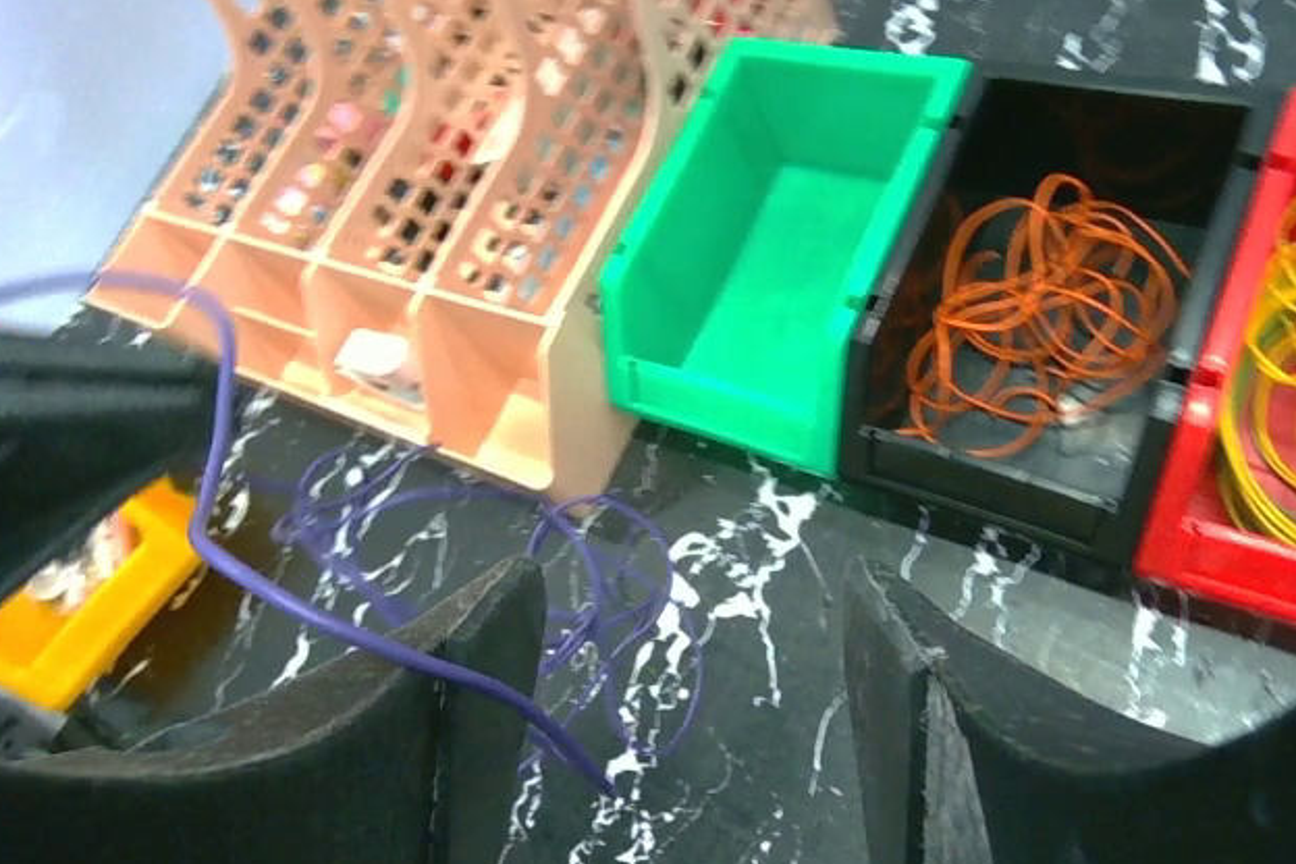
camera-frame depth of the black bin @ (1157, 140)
About 36.2 cm.
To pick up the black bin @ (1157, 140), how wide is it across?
About 11.7 cm.
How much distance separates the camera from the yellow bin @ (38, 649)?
About 50.5 cm.
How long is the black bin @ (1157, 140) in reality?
About 18.1 cm.
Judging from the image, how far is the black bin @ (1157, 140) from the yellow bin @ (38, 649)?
About 62.9 cm.
